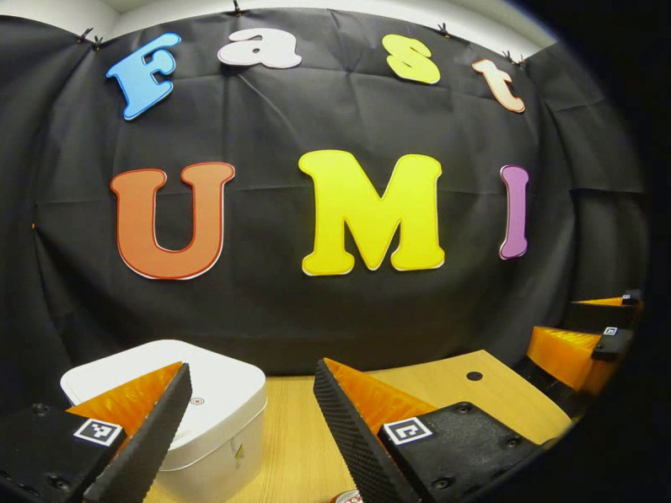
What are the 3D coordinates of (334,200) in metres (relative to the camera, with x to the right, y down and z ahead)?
(0.001, -0.120, 0.551)

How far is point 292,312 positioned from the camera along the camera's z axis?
554 millimetres

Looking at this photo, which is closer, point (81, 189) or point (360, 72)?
point (81, 189)

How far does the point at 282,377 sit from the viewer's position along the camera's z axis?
612 mm

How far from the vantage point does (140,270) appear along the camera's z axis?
1.540 feet

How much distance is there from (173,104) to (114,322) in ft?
2.116

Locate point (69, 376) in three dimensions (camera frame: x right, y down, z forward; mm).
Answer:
(-268, 159, 149)

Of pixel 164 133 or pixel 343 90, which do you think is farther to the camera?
pixel 343 90

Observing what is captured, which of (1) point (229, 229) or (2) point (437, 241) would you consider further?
(2) point (437, 241)

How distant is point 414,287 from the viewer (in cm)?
60.5

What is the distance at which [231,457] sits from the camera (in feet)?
0.625

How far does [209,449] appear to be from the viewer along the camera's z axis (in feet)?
0.509

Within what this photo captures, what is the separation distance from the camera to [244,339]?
1.768 ft

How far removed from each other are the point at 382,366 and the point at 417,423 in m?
0.647

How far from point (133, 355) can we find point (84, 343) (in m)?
0.468

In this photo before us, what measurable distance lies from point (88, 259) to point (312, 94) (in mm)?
713

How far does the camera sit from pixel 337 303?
1.872 feet

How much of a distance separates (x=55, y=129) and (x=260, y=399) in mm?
934

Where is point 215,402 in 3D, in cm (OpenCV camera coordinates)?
(-10.0, 16.1, 19.5)

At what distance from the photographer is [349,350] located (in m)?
0.610

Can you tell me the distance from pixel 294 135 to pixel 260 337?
1.688ft
